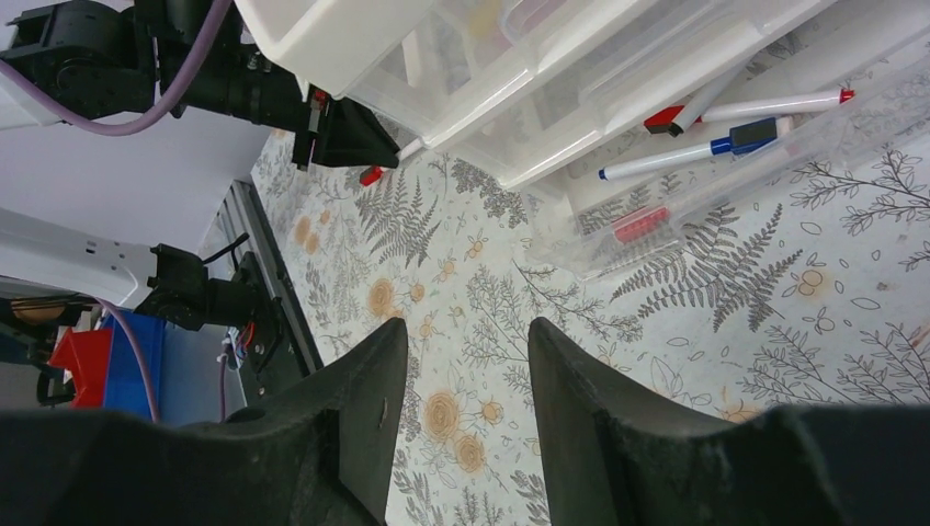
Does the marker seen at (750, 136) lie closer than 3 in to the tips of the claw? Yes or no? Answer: No
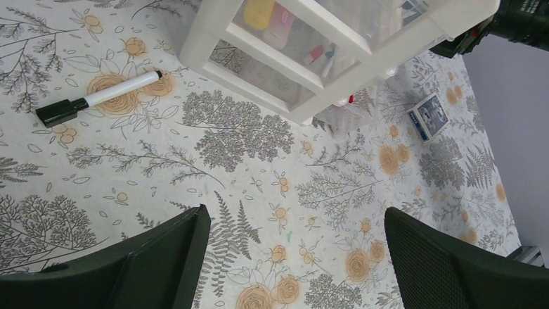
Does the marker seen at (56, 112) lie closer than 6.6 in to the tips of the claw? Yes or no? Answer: No
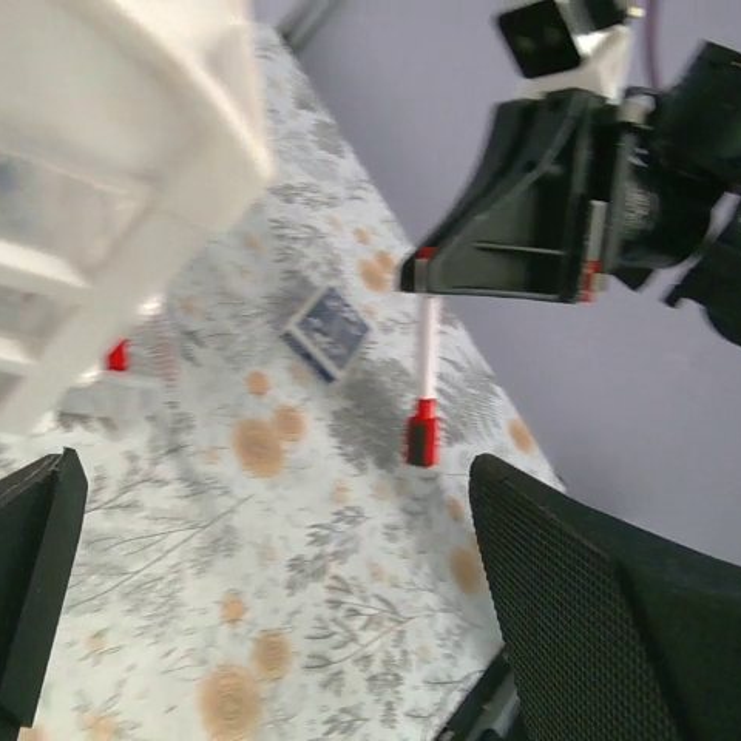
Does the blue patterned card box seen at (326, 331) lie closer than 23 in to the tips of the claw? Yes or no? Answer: Yes
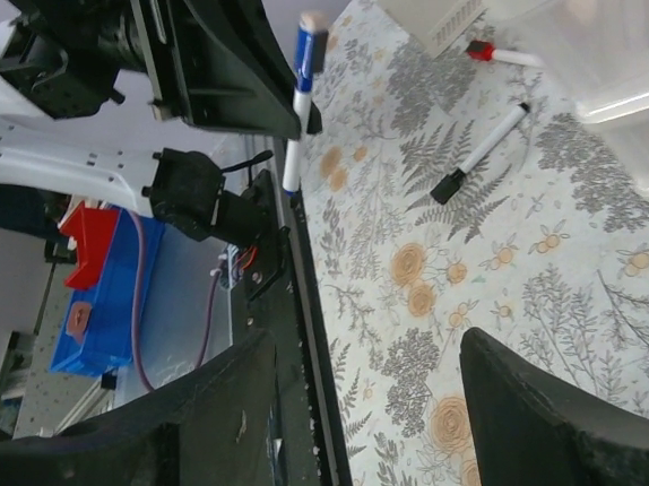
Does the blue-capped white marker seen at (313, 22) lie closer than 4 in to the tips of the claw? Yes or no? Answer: No
